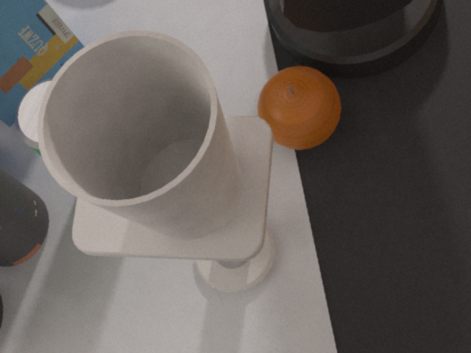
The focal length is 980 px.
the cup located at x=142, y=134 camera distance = 56.3 cm.
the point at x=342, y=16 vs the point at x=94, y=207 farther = The point at x=342, y=16.
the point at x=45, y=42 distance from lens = 77.4 cm.
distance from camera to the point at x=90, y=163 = 52.2 cm.
